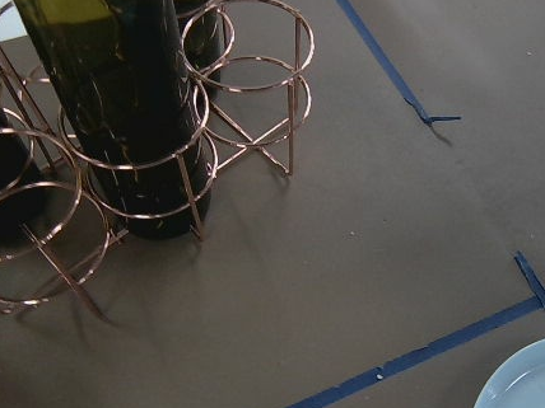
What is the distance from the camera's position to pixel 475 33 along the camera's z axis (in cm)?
55.8

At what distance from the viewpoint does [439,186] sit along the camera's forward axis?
0.468 m

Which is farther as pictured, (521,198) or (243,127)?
(243,127)

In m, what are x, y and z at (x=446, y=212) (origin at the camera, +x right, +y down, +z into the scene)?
(0.136, 0.007, 0.455)

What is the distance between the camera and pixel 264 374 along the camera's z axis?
0.391 metres

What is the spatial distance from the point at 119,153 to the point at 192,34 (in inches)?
5.65

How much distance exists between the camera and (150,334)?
15.98 inches

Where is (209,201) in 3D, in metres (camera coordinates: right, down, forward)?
(-0.047, -0.002, 0.453)

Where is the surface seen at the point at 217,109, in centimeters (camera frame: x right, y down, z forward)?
(-4.6, -7.9, 50.6)

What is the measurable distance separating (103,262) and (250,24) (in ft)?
0.870

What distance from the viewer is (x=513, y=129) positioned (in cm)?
49.8

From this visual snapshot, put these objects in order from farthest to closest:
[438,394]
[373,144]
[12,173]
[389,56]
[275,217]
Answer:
[389,56] > [373,144] > [275,217] > [12,173] > [438,394]

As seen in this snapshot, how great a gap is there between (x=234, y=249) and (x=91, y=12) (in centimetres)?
20.6

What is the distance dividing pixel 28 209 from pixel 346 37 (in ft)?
1.025

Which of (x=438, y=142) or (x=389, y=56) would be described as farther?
(x=389, y=56)

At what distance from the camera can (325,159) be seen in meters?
0.481

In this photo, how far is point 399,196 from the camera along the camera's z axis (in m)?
0.463

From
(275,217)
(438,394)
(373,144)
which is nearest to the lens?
(438,394)

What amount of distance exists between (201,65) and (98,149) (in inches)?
6.35

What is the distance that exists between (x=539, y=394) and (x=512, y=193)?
16.2 cm

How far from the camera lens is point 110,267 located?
0.432 metres

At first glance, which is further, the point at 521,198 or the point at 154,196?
the point at 521,198

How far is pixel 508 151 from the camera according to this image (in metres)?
0.486
